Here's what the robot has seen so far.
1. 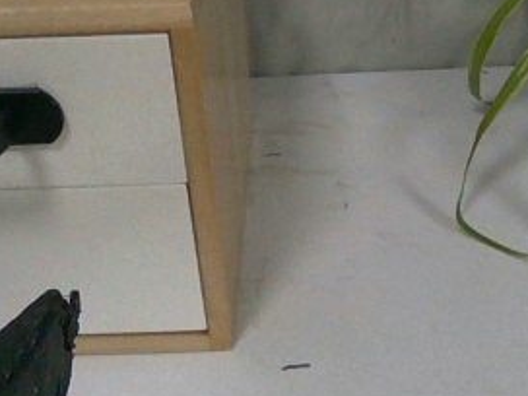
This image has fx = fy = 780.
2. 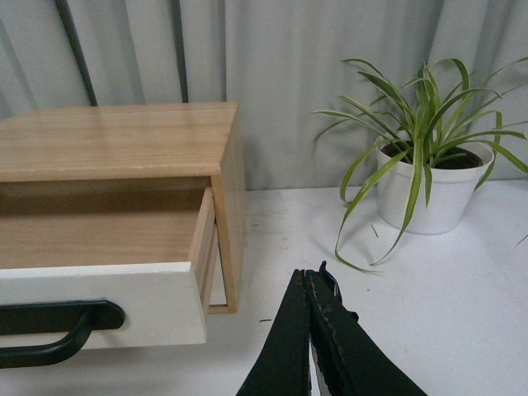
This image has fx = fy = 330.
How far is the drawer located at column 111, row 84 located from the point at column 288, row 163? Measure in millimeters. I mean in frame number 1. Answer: roughly 272 millimetres
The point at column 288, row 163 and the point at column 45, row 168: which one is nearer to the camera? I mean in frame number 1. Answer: the point at column 45, row 168
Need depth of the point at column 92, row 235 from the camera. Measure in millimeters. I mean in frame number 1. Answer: roughly 392 millimetres
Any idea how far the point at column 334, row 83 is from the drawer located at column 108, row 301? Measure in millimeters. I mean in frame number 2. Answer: roughly 510 millimetres
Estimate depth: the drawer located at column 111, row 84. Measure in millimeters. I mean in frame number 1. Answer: roughly 340 millimetres
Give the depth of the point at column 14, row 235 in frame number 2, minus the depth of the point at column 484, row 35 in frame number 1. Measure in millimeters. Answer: -188 millimetres
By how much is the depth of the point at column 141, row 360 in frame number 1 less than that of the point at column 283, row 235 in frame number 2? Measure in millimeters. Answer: 124 millimetres
